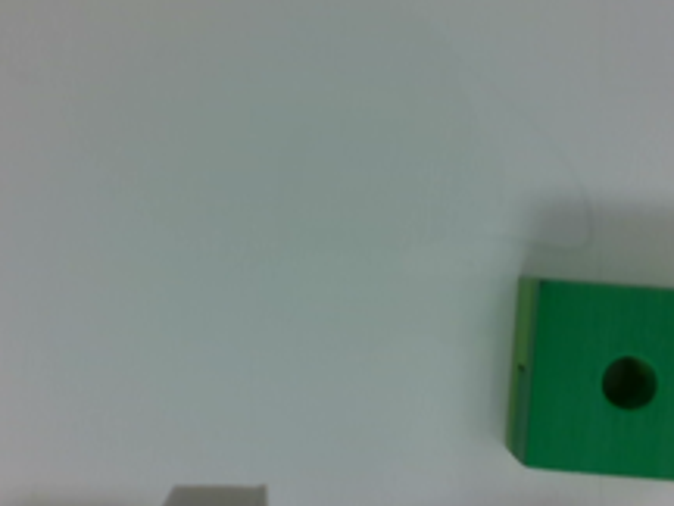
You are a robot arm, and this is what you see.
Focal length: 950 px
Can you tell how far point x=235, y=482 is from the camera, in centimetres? 31.5
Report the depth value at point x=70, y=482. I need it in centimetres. 31.3
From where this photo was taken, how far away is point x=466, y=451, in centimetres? 31.7
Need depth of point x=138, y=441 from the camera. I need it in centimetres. 31.3
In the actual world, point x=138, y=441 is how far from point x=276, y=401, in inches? 1.9
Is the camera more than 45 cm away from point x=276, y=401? no
